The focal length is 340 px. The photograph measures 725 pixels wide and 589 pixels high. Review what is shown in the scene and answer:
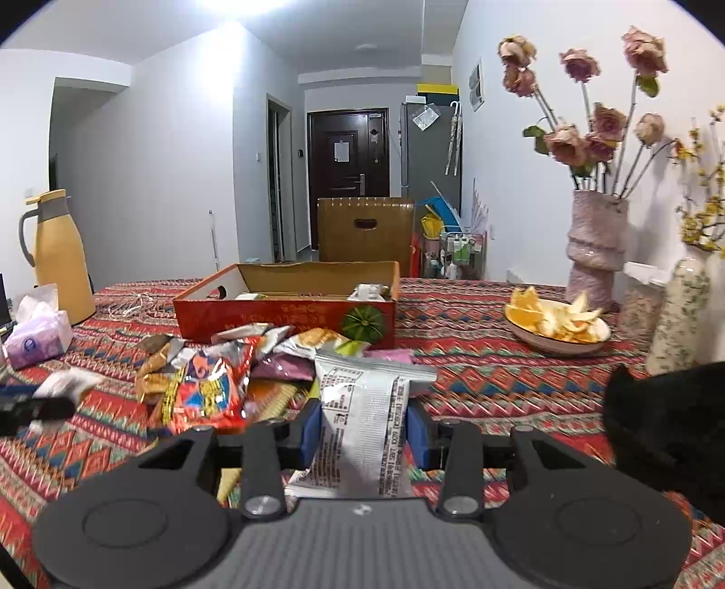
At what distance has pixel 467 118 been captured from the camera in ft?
7.515

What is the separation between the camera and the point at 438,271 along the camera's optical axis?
2.334 metres

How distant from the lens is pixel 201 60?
210.3 cm

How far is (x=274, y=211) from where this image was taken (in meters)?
3.675

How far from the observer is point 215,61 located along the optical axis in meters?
2.113

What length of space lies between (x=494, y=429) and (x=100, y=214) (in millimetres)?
4209

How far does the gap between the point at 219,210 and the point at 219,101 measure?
1038 millimetres

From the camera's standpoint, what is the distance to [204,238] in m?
2.814

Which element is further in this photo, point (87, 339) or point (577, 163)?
point (87, 339)

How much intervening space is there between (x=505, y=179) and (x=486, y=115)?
0.607 meters

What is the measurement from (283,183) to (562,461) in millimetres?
4312

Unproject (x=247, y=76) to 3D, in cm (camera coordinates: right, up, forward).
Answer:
(-111.7, 239.7, 242.2)

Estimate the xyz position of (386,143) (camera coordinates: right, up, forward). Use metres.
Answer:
(0.323, 2.605, 4.283)

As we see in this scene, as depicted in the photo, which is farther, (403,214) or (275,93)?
(275,93)

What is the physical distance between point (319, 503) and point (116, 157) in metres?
4.052

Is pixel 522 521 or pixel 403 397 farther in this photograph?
pixel 403 397

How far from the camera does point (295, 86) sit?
364.7 centimetres

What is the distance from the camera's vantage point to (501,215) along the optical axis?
163.1 centimetres

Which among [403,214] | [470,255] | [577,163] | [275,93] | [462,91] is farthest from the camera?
[275,93]

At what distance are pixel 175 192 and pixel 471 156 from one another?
8.718 feet

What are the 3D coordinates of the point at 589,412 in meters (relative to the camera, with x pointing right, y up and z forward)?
(0.242, -0.091, 0.296)

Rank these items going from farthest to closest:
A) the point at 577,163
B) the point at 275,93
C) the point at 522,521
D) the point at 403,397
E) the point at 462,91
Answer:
the point at 275,93
the point at 462,91
the point at 577,163
the point at 403,397
the point at 522,521

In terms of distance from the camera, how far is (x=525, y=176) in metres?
1.230
